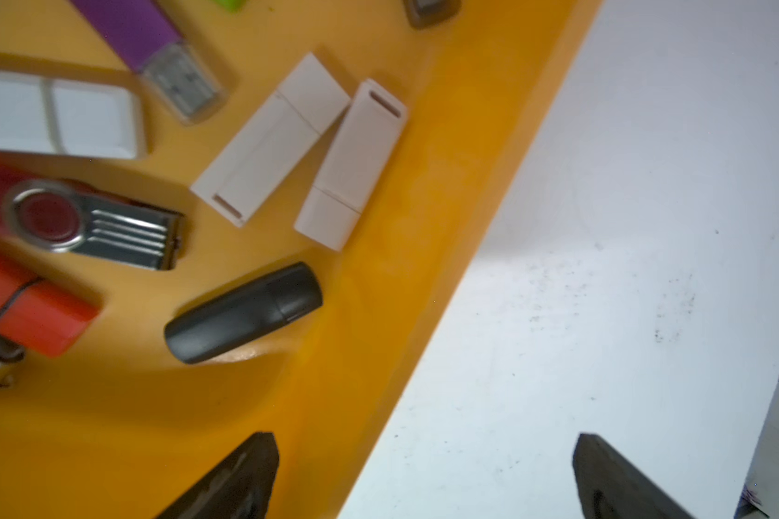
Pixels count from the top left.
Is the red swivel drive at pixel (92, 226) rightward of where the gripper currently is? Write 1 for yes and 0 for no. 0
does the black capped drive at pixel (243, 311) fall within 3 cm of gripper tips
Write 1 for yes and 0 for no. 0
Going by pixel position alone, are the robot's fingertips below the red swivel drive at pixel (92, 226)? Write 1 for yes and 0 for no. 1
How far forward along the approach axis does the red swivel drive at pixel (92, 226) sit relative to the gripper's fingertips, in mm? about 25 mm
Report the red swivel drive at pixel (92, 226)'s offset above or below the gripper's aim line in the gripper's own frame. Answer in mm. 58 mm up
